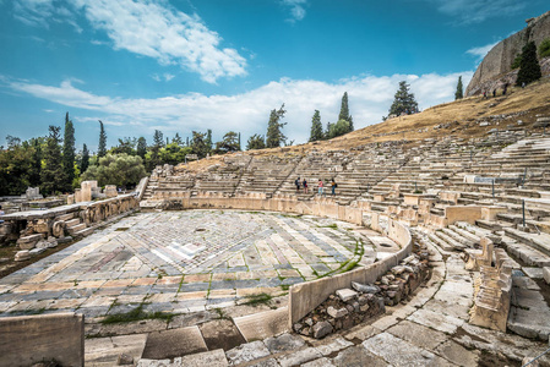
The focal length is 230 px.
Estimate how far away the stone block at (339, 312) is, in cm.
320.4
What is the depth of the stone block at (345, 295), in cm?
346.5
